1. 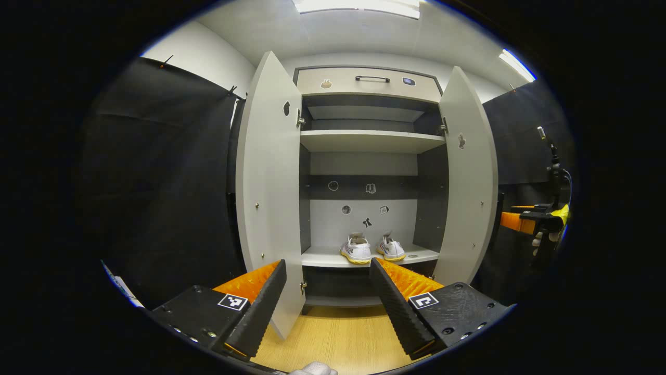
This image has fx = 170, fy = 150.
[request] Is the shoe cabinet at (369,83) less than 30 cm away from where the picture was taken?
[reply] Nope.
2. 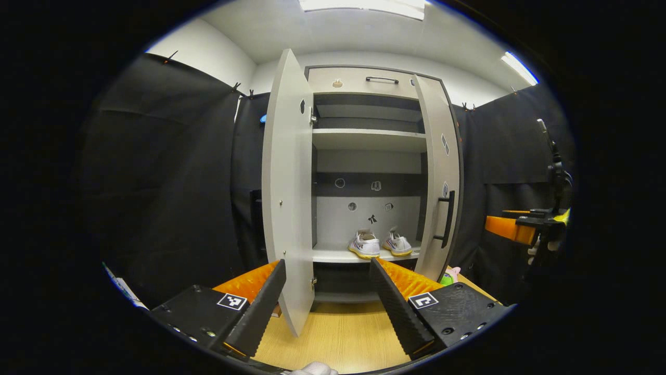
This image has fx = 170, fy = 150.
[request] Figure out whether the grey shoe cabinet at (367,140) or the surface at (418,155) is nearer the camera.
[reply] The grey shoe cabinet at (367,140).
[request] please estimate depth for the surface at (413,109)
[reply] 52.1 cm.
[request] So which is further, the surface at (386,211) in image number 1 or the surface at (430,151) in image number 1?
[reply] The surface at (386,211) in image number 1.
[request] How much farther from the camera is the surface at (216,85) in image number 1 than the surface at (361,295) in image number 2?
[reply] 18.8 cm.
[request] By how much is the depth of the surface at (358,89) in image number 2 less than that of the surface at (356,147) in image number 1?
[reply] 16.0 cm.
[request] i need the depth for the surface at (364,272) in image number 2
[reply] 65.8 cm.
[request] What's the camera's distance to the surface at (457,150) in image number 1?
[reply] 37.9 cm.
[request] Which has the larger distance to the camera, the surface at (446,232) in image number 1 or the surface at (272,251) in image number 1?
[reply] The surface at (446,232) in image number 1.
